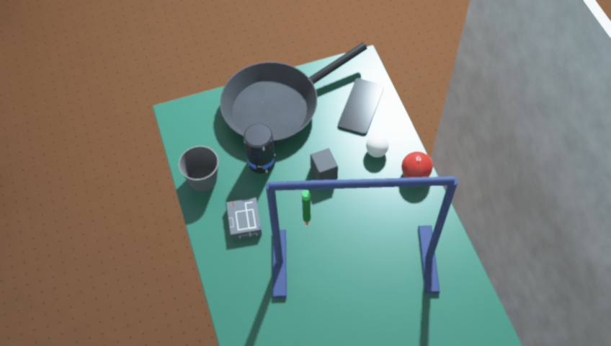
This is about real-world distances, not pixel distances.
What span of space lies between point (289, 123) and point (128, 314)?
3.435ft

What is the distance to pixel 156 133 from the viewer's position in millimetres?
2803

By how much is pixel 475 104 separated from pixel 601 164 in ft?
1.939

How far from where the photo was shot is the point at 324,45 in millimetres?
3012

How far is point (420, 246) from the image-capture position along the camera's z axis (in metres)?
1.604

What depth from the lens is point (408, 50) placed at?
9.811 feet

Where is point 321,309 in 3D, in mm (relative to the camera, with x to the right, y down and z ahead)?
(35, 292, 1539)

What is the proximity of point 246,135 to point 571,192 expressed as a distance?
0.763 metres

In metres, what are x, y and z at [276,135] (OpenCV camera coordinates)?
(-0.071, -0.091, 1.762)

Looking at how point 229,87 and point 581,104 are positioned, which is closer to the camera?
point 581,104

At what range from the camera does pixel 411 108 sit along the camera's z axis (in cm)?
284.2

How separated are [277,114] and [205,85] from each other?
1.192m

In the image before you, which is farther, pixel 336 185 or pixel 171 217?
pixel 171 217

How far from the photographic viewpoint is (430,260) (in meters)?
1.576

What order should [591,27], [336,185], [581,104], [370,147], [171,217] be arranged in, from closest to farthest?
[336,185] → [591,27] → [581,104] → [370,147] → [171,217]

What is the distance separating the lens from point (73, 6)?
3152 mm

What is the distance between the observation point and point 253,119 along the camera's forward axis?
1.788 m
